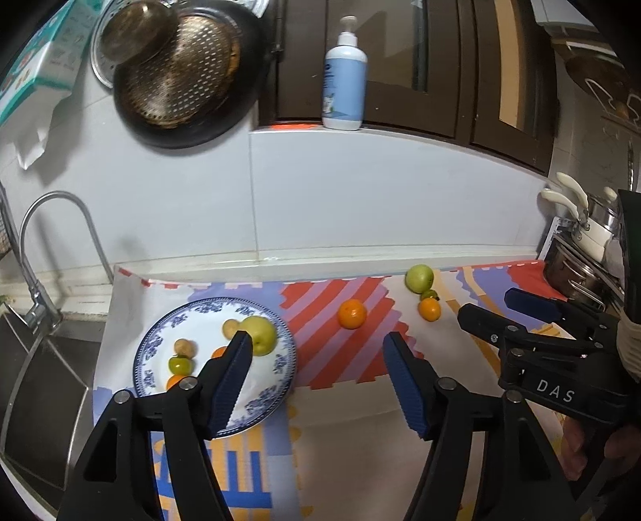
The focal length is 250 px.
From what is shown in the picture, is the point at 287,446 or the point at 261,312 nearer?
the point at 287,446

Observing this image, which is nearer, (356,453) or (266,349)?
(356,453)

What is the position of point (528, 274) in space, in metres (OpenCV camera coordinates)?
(0.536, 0.005, 0.456)

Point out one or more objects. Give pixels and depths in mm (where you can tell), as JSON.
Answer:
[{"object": "soap bottle", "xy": [345, 80], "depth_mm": 258}, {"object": "pan", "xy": [180, 80]}, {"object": "green apple", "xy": [419, 277], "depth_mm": 384}, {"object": "yellow-green pear", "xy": [263, 335], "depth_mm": 275}, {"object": "small orange", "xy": [429, 309], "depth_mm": 341}, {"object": "curved tap", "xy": [61, 195]}]

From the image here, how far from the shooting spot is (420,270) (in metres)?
0.386

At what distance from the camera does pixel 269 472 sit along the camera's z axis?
0.572ft

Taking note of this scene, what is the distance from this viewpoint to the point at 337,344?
314 millimetres

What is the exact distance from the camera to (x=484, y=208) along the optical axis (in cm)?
39.7

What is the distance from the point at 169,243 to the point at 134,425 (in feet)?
1.207

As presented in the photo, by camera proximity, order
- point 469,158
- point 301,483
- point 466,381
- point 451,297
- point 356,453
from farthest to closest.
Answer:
point 451,297 > point 469,158 > point 466,381 > point 356,453 > point 301,483

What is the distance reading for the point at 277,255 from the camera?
39.7 centimetres

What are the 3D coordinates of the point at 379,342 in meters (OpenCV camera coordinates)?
(0.084, 0.095, 0.317)

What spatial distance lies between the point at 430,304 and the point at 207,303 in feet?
1.117

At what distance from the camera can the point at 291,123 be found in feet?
1.079

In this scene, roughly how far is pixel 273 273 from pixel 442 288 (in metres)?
0.307

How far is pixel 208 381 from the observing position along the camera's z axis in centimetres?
7.7

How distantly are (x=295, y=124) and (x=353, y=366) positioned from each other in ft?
1.139

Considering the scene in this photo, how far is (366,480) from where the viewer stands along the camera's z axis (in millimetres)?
168
